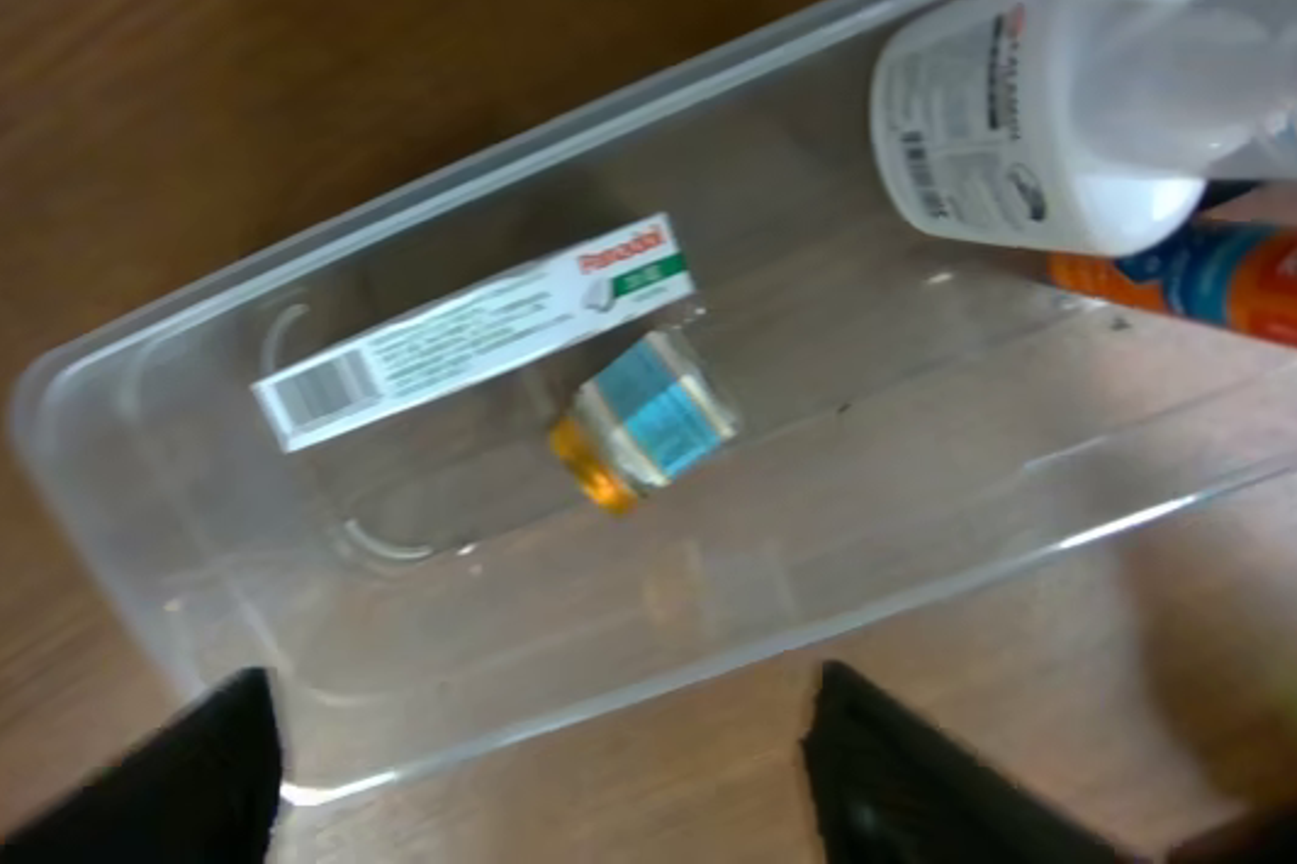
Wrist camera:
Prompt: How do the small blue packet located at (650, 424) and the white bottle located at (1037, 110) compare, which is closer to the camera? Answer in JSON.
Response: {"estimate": "white bottle"}

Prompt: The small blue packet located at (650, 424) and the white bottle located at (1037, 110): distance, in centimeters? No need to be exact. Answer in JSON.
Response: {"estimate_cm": 12}

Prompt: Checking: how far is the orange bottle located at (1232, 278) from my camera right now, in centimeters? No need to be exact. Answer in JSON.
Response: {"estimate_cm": 19}

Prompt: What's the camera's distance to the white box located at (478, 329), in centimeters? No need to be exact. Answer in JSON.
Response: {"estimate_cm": 21}

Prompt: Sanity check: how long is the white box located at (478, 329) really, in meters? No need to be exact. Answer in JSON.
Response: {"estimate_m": 0.12}

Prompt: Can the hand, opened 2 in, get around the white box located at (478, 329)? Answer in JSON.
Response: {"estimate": true}

